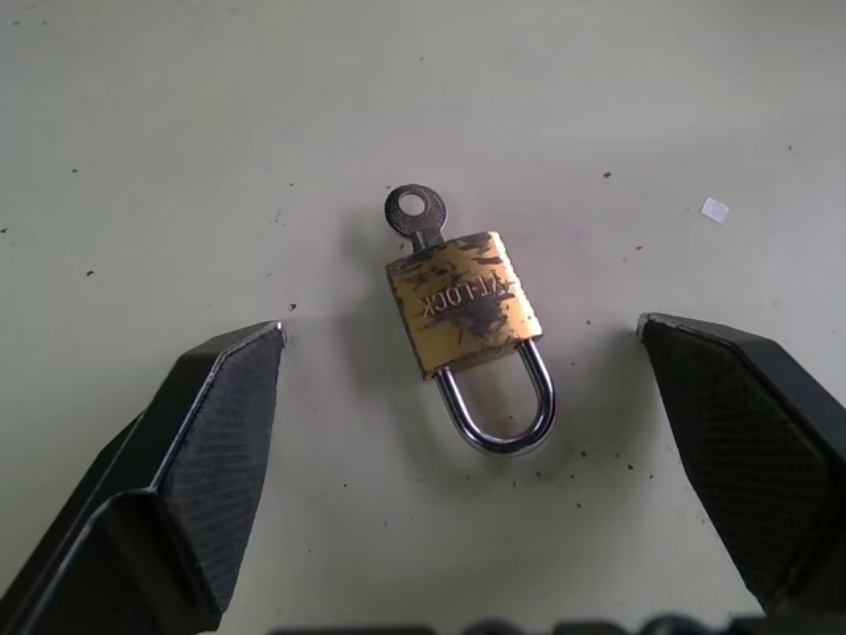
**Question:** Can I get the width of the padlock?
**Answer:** approx. 0.023m

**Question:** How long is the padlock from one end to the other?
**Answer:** approx. 0.059m

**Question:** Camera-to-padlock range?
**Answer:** approx. 0.097m

